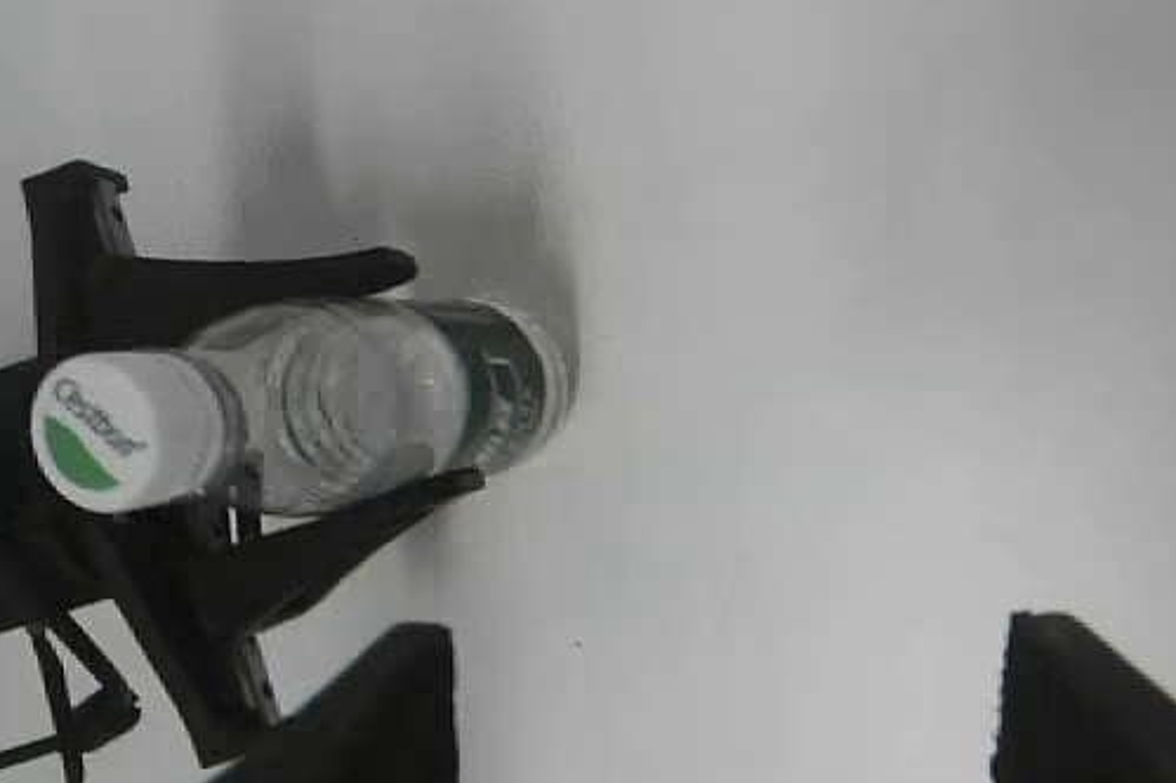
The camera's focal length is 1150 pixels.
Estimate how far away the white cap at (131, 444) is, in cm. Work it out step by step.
True span ~ 3.1 cm
Edge pixels: (124, 351), (136, 509)
Span in the image = sqrt((136 - 124)**2 + (509 - 351)**2) = 158 px
Depth = focal length * true span / span in the image = 1150 * 3.1 / 158 = 22.6 cm
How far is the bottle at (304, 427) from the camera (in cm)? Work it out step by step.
True span ~ 5.0 cm
Edge pixels: (280, 306), (321, 511)
Span in the image = sqrt((321 - 280)**2 + (511 - 306)**2) = 209 px
Depth = focal length * true span / span in the image = 1150 * 5.0 / 209 = 27.5 cm
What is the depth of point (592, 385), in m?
0.385
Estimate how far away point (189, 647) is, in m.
0.295
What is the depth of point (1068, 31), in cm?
33.5
